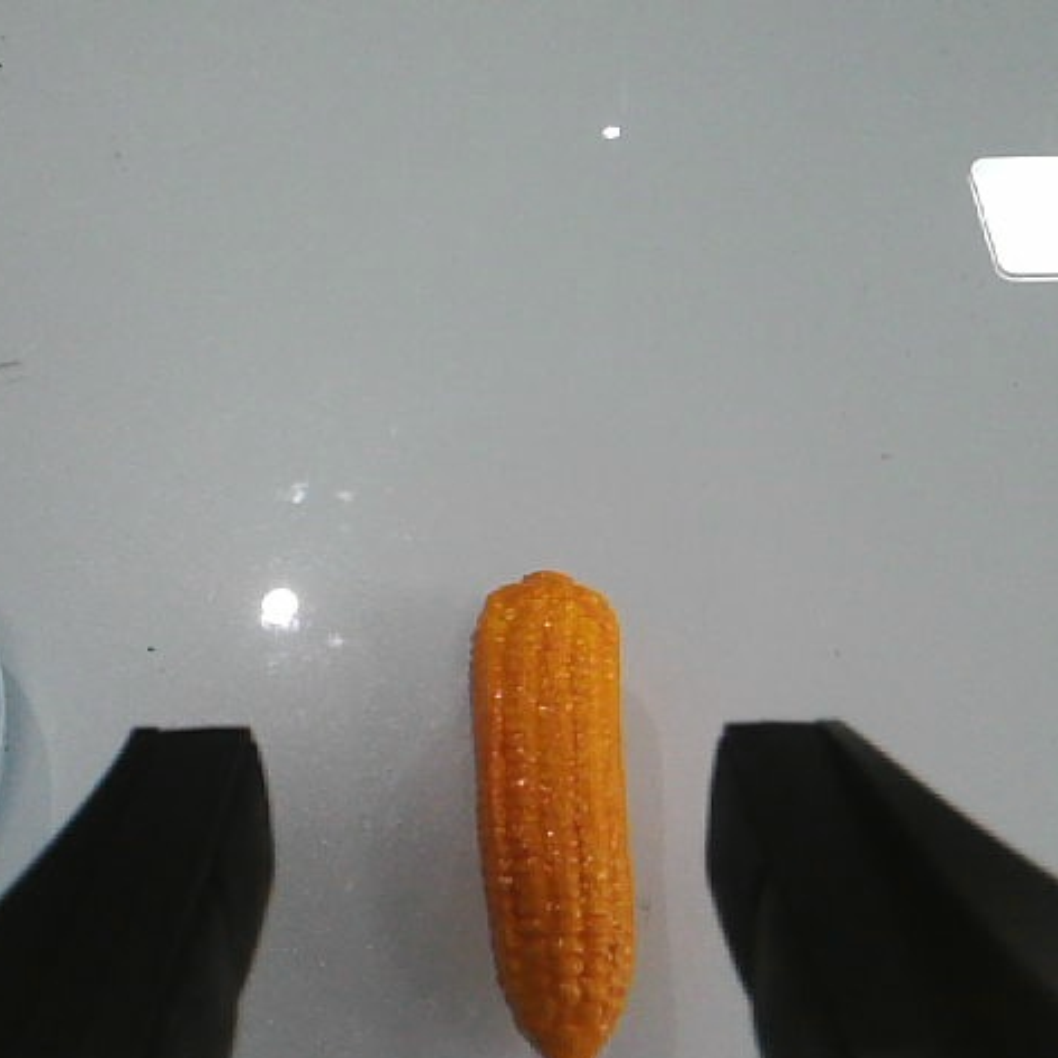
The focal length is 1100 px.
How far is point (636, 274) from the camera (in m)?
0.471
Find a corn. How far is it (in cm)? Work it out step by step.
Position in the image: (553, 810)
Endpoints: (477, 827), (629, 818)
Size in the image = √((629 - 477)² + (827 - 818)²) = 152 px
Actual size ≈ 4.2 cm
Distance = focal length · actual size / size in the image = 1100 · 4.2 / 152 = 30.4 cm
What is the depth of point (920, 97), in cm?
52.4
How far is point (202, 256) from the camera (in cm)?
49.8
